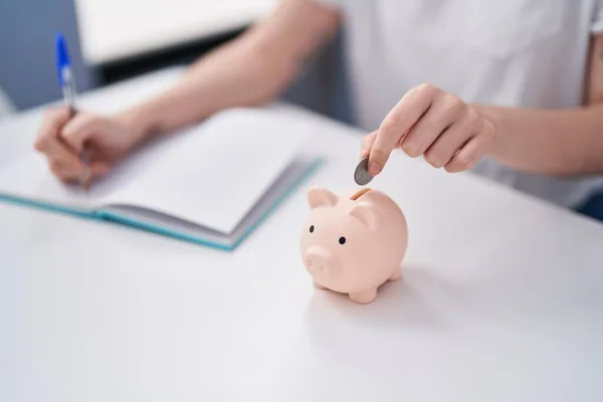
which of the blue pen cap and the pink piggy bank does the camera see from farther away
The blue pen cap, by depth.
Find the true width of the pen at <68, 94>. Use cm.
Around 0.9 cm, I'd say.
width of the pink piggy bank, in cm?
Probably around 8.0 cm.
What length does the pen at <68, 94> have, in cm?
Estimated 14.3 cm.
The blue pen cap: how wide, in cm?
I'd put it at 1.1 cm.
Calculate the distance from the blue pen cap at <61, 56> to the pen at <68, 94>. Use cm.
That's roughly 3.9 cm.
